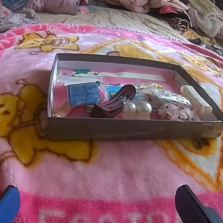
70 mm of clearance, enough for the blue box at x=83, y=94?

Yes.

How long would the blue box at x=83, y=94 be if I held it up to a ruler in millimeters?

I'd say 46 mm.

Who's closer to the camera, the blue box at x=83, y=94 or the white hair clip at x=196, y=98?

The blue box is nearer the lens.

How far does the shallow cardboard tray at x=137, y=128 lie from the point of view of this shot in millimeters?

Its depth is about 257 mm.

